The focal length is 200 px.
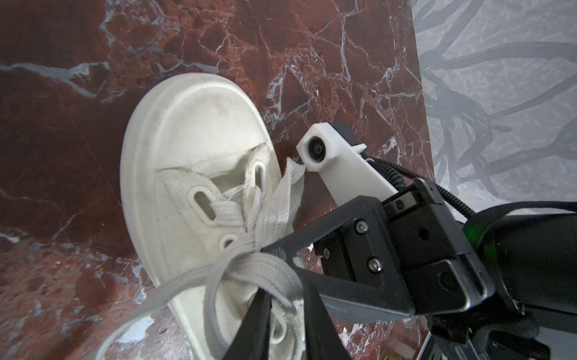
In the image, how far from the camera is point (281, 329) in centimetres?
10.0

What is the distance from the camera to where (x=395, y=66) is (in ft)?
1.205

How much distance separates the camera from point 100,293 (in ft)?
0.396

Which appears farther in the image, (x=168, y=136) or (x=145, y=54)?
(x=145, y=54)

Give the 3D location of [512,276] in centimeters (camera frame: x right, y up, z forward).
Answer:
(14.6, -5.9, 13.1)

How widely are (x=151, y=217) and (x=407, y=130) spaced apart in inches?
16.73

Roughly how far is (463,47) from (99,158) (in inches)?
24.99

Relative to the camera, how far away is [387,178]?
6.30 inches

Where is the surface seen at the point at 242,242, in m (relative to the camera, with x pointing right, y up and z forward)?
(-0.024, -0.031, 0.106)

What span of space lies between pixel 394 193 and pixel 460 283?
2.45 inches

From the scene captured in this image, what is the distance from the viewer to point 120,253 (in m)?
0.127

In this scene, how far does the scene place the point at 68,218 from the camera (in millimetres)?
114

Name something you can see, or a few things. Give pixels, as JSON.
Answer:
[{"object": "lace", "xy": [249, 265]}]

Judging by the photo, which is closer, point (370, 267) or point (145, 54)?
point (370, 267)

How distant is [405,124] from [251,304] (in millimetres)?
411

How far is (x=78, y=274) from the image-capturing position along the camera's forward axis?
0.115 m

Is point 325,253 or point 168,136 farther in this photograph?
point 325,253

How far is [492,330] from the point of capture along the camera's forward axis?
0.519ft
